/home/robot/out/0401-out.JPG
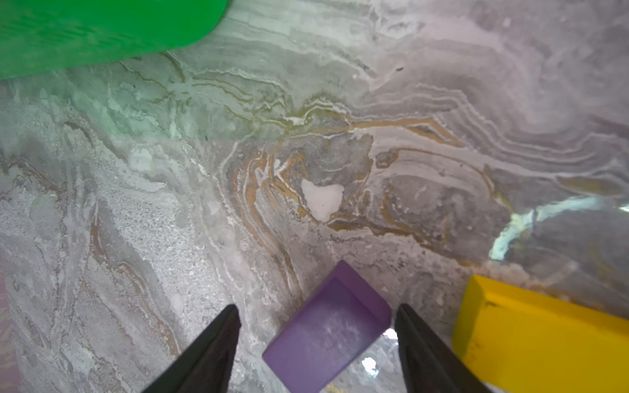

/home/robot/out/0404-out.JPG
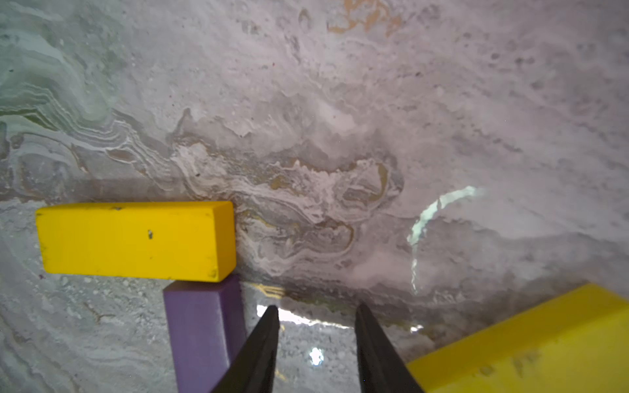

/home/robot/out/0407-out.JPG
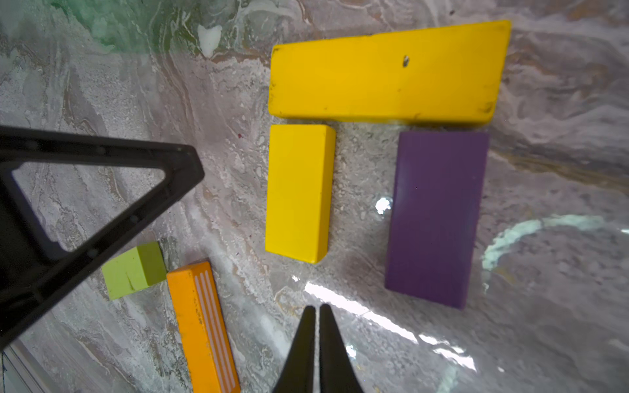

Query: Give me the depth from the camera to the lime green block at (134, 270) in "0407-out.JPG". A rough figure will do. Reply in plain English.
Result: Looking through the camera, the lime green block at (134, 270) in "0407-out.JPG" is about 0.17 m away.
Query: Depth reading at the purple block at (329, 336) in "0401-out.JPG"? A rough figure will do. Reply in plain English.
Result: The estimated depth of the purple block at (329, 336) in "0401-out.JPG" from the camera is 0.10 m.
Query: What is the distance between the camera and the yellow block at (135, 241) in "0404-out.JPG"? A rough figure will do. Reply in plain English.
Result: The yellow block at (135, 241) in "0404-out.JPG" appears at a camera distance of 0.09 m.
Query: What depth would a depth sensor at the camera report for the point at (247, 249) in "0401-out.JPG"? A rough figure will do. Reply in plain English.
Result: The point at (247, 249) in "0401-out.JPG" is at a depth of 0.12 m.
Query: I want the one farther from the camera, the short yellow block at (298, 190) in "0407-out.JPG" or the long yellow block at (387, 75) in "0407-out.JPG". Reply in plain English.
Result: Of the pair the short yellow block at (298, 190) in "0407-out.JPG" and the long yellow block at (387, 75) in "0407-out.JPG", the one farther out is the short yellow block.
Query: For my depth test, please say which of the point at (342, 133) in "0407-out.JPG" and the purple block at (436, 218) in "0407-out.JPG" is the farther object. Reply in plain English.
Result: In terms of distance to the camera, between the point at (342, 133) in "0407-out.JPG" and the purple block at (436, 218) in "0407-out.JPG" the larger belongs to the point at (342, 133) in "0407-out.JPG".
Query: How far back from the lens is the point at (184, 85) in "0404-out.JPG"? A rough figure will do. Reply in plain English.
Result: The point at (184, 85) in "0404-out.JPG" sits 0.10 m from the camera.
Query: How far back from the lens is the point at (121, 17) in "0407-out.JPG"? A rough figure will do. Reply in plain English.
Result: The camera's distance to the point at (121, 17) in "0407-out.JPG" comes out to 0.17 m.
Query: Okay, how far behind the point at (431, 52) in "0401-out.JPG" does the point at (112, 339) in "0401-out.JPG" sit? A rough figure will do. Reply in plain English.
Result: The camera's distance to the point at (112, 339) in "0401-out.JPG" is greater than its distance to the point at (431, 52) in "0401-out.JPG" by 0.10 m.
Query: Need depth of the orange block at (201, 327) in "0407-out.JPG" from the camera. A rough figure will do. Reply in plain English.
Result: The orange block at (201, 327) in "0407-out.JPG" has a depth from the camera of 0.14 m.
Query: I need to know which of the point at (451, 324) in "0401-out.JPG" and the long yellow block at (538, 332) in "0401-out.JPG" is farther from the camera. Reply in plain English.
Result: In terms of distance to the camera, between the point at (451, 324) in "0401-out.JPG" and the long yellow block at (538, 332) in "0401-out.JPG" the larger belongs to the point at (451, 324) in "0401-out.JPG".
